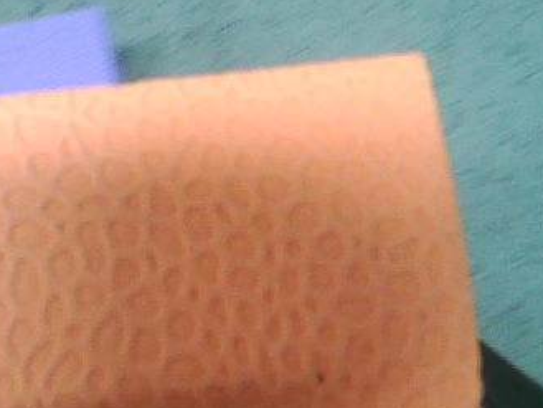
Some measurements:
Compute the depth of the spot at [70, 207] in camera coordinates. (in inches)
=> Approximately 3.3 inches.
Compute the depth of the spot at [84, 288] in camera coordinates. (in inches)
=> Approximately 3.3 inches.
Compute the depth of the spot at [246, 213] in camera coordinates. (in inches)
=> Approximately 3.4 inches.
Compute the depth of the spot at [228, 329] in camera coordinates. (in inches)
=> Approximately 3.3 inches.
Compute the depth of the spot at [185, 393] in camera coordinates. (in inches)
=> Approximately 3.2 inches.
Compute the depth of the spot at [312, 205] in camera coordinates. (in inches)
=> Approximately 3.5 inches.
